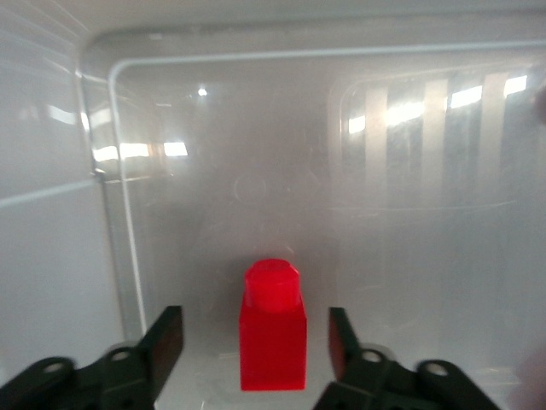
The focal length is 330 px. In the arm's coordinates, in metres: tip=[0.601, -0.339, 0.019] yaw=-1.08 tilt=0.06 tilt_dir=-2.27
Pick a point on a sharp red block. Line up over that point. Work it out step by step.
Sharp red block: pixel (272, 337)
Going straight down, the gripper lands at: (254, 333)
Gap right in the picture ~ 0.009 m
Gap up in the picture ~ 0.006 m
Picture right, in the arm's axes = (cos(yaw), sin(yaw)) = (cos(-1.08), sin(-1.08)) = (0.471, -0.882)
Picture up, in the arm's axes = (-sin(yaw), cos(yaw)) = (0.882, 0.471)
Move = gap right * picture right + gap up * picture up = 0.009 * (0.471, -0.882) + 0.006 * (0.882, 0.471) = (0.010, -0.005) m
Target = tip + move = (0.601, -0.339) + (0.010, -0.005) = (0.611, -0.344) m
Distance to move = sqrt(0.010**2 + (-0.005)**2) = 0.011 m
Lined up to begin with (within 0.02 m)? 0.011 < 0.02, so yes
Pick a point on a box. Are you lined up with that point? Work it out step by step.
Box: pixel (120, 171)
Going straight down, the gripper lands at: (254, 333)
Gap right in the picture ~ -0.069 m
Gap up in the picture ~ 0.081 m
Picture right, in the arm's axes = (cos(yaw), sin(yaw)) = (cos(-1.08), sin(-1.08)) = (0.471, -0.882)
Picture up, in the arm's axes = (-sin(yaw), cos(yaw)) = (0.882, 0.471)
Move = gap right * picture right + gap up * picture up = -0.069 * (0.471, -0.882) + 0.081 * (0.882, 0.471) = (0.039, 0.099) m
Target = tip + move = (0.601, -0.339) + (0.039, 0.099) = (0.640, -0.240) m
Distance to move = sqrt(0.039**2 + 0.099**2) = 0.106 m
Lined up (within 0.02 m)? 0.106 >= 0.02, so no
